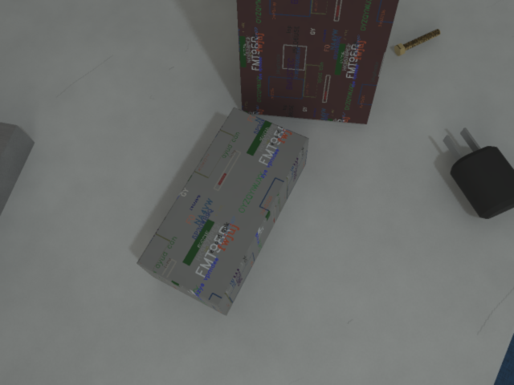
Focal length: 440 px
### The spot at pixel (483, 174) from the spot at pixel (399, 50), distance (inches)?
4.4

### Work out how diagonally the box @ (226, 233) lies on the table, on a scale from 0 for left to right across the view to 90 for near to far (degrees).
63

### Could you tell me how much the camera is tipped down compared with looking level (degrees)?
67

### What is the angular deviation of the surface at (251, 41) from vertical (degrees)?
14

